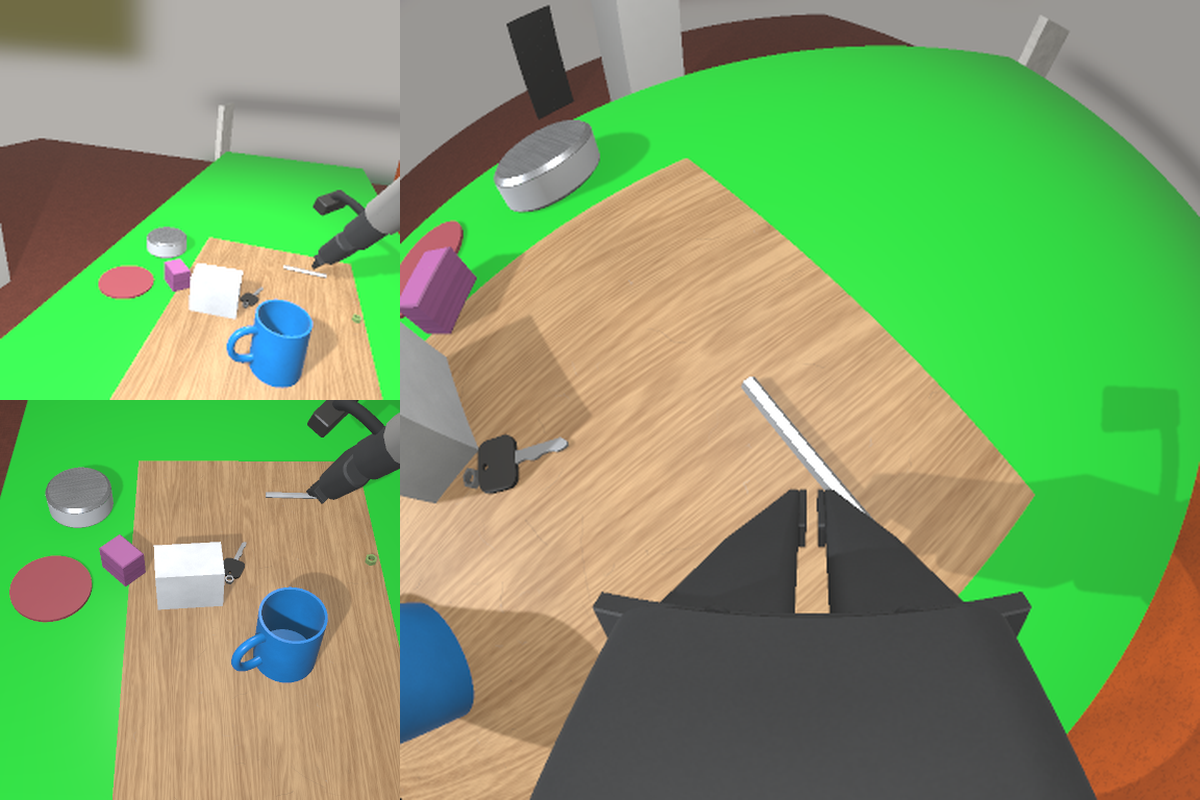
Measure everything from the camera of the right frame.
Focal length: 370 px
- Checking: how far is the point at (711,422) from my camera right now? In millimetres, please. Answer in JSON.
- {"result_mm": 158}
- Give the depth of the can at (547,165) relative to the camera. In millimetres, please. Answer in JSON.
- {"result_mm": 173}
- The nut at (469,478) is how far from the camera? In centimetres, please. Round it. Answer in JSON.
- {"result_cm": 13}
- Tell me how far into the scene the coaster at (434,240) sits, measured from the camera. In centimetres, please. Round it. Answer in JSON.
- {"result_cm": 18}
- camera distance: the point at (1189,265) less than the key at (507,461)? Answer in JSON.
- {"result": false}
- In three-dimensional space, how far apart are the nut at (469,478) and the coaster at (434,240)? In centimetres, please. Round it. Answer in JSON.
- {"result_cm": 23}
